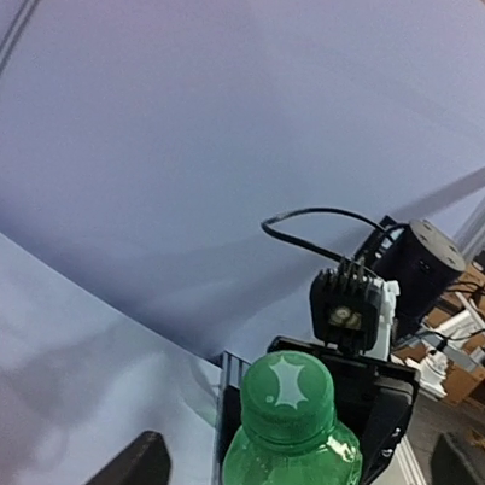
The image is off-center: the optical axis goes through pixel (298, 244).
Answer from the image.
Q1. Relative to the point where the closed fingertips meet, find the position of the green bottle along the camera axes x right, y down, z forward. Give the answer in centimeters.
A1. -0.2, 2.0, 3.1

